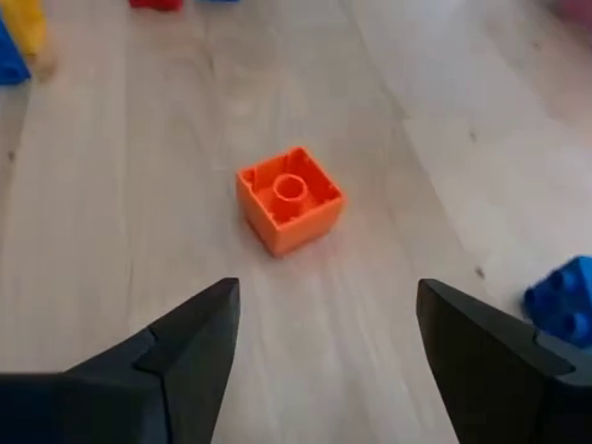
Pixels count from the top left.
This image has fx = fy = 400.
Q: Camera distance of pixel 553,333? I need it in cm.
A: 14.3 cm
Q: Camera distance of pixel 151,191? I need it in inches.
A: 6.8 in
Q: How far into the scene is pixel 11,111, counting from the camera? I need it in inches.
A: 7.5 in
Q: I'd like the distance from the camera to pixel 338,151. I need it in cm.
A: 19.9 cm
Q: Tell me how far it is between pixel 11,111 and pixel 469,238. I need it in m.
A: 0.223 m
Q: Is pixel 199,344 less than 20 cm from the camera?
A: Yes
